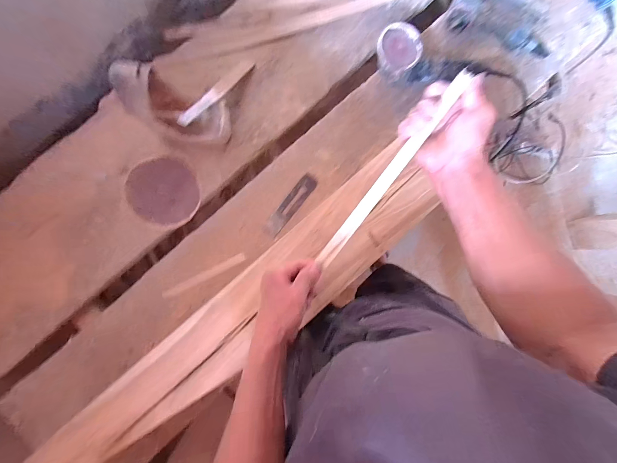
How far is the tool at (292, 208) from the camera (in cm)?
63.9
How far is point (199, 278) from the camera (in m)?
0.631
